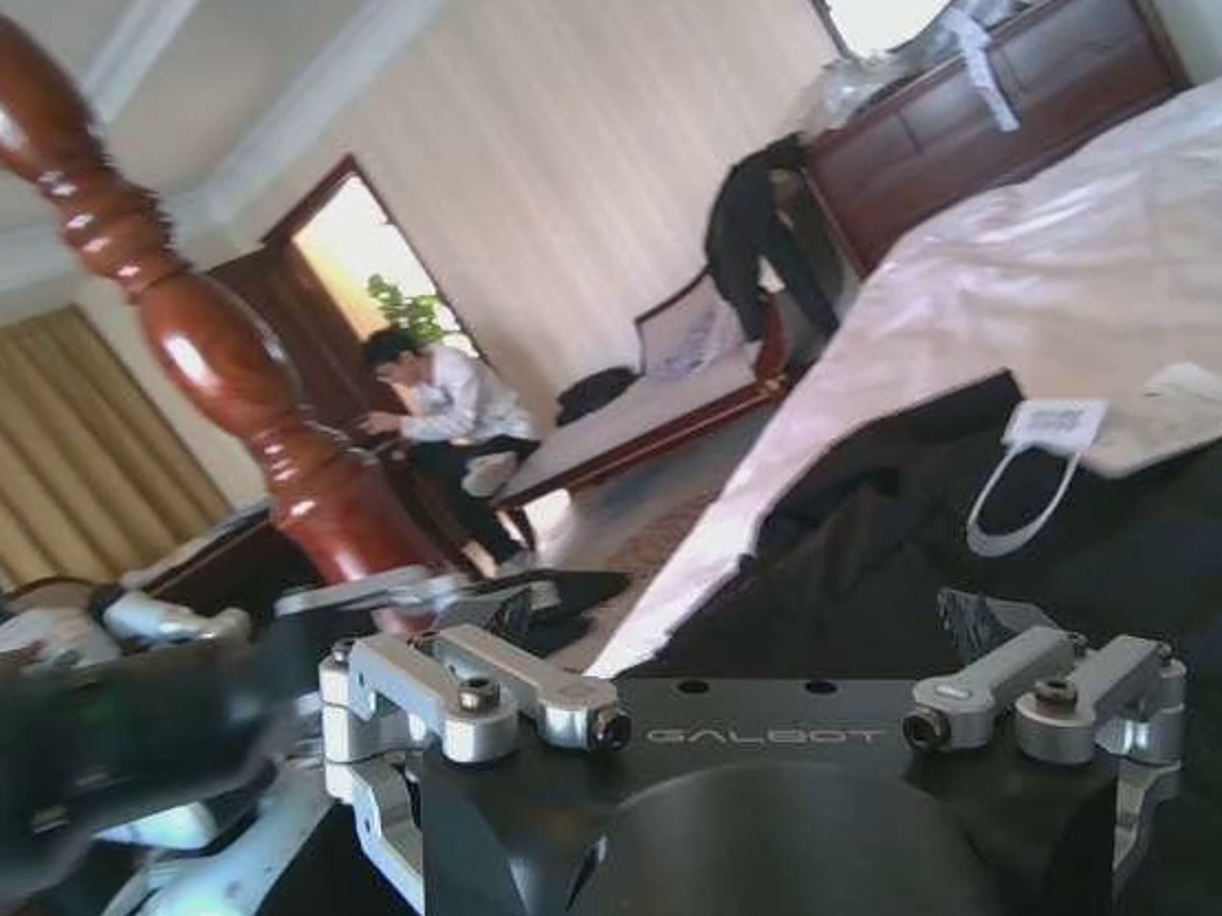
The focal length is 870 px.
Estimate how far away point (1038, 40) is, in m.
2.595
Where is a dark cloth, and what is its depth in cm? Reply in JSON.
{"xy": [588, 395], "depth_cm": 410.9}
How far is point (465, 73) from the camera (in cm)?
394.5
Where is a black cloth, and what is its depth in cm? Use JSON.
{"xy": [745, 234], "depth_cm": 283.9}
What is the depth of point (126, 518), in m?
4.622
